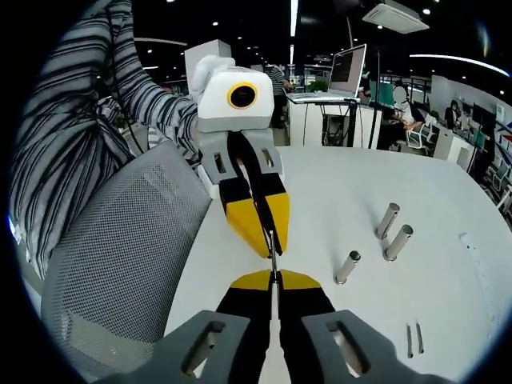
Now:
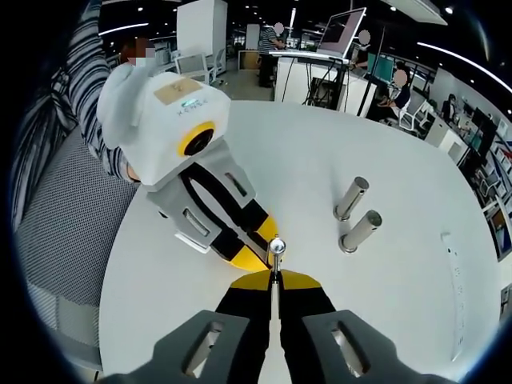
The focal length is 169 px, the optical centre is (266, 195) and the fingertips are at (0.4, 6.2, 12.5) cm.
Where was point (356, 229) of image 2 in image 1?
[394, 243]
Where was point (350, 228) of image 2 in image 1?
[389, 243]
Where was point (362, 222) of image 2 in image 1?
[398, 236]
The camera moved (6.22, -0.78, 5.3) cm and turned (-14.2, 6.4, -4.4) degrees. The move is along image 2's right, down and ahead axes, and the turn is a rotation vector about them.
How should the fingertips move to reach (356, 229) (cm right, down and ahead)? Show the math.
Match in image 1: (394, 243)
Lens distortion: too large to triangulate
Estimated depth ≈ 16.0 cm
Right of the camera ≈ 9.6 cm
Down from the camera ≈ 3.6 cm
Offset = (right, down, depth) - fingertips = (9.6, 3.6, 16.0) - (0.4, 6.2, 12.5) = (9.2, -2.6, 3.5) cm
Would closing now pinch that exact spot? no
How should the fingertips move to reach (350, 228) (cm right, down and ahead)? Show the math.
Match in image 1: (389, 243)
Lens distortion: too large to triangulate
Estimated depth ≈ 20.5 cm
Right of the camera ≈ 11.2 cm
Down from the camera ≈ 4.4 cm
Offset = (right, down, depth) - fingertips = (11.2, 4.4, 20.5) - (0.4, 6.2, 12.5) = (10.8, -1.8, 8.0) cm
Would closing now pinch that exact spot? no
